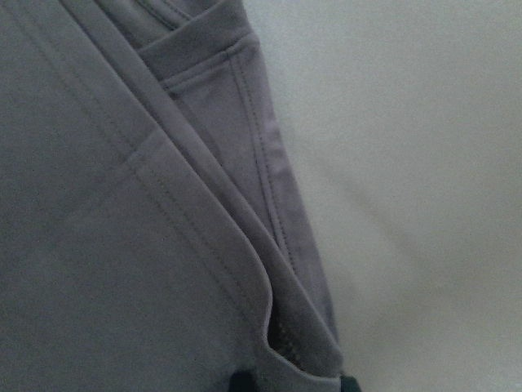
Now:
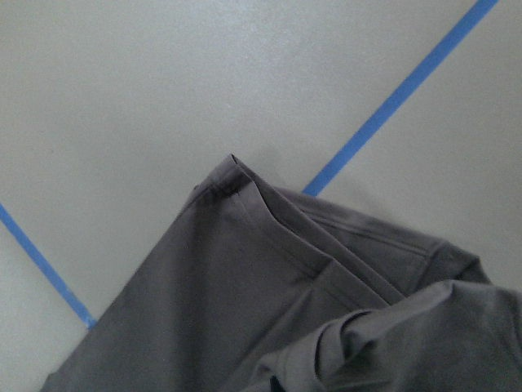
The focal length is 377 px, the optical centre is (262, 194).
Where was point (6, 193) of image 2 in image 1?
out of view
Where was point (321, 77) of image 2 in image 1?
out of view
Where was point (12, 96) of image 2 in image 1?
out of view
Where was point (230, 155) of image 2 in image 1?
out of view
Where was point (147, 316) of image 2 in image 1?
out of view
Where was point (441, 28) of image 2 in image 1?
out of view
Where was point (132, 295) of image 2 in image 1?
out of view
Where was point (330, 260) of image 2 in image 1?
out of view
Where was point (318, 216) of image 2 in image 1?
out of view
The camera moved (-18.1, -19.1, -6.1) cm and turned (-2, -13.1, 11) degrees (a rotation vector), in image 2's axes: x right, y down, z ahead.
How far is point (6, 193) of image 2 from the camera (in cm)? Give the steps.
In image 1: out of view, so can't triangulate
Depth by eye ≈ 33.4 cm
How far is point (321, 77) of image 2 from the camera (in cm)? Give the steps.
In image 1: out of view, so can't triangulate
Depth by eye ≈ 27.2 cm
